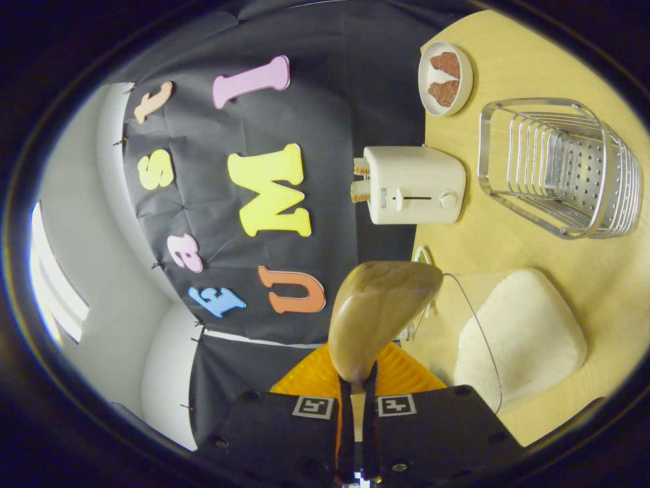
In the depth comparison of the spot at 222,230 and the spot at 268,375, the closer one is the spot at 222,230.
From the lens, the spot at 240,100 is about 53.0 centimeters away.
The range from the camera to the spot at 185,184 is 76.8 centimeters.
